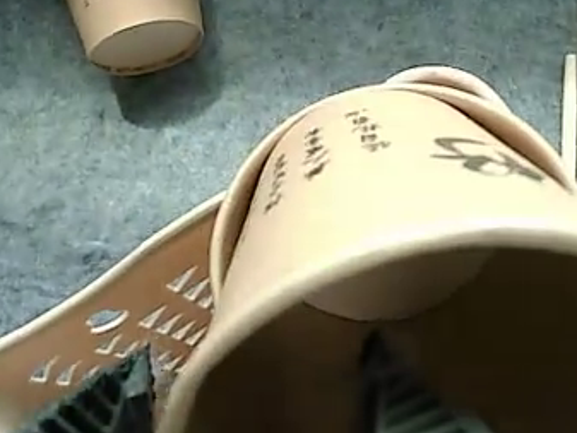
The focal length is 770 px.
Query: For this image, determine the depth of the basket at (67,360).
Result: From the lens, the basket at (67,360) is about 20.9cm away.
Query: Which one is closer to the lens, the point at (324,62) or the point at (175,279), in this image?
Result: Comparing the point at (324,62) and the point at (175,279), the smaller distance from the camera belongs to the point at (175,279).
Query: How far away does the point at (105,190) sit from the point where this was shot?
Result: The camera sees the point at (105,190) at a depth of 36.2cm.
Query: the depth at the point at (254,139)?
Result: The distance between the lens and the point at (254,139) is 35.6cm.
